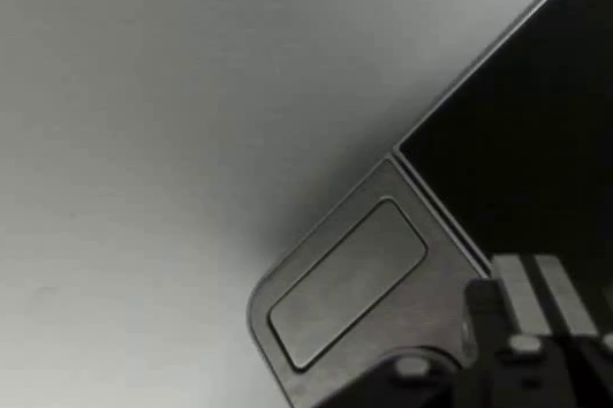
the large rectangular button length estimate	59 millimeters
the large rectangular button depth (from camera)	255 millimeters
